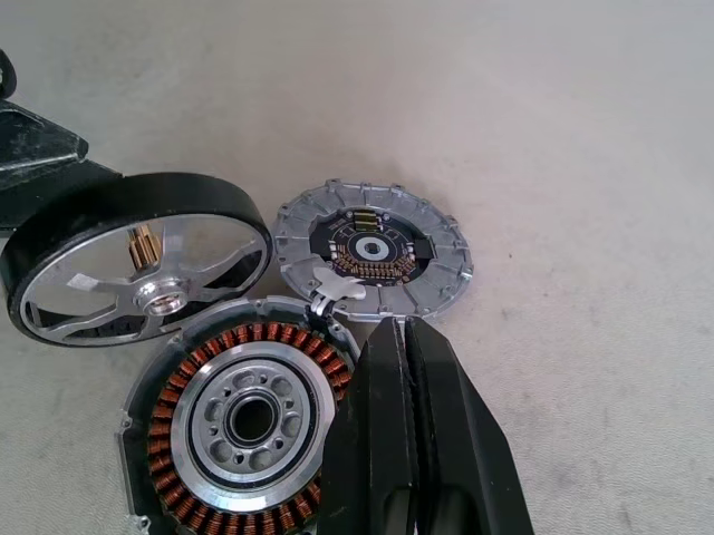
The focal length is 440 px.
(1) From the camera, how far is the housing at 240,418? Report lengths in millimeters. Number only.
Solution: 154
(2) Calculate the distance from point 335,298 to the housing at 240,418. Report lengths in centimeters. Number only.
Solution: 5.4
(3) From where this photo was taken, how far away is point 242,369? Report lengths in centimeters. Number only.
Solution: 15.9
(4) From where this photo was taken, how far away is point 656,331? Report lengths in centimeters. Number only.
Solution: 18.2
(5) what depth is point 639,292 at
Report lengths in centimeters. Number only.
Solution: 19.3
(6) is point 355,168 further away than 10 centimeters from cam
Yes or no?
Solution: Yes
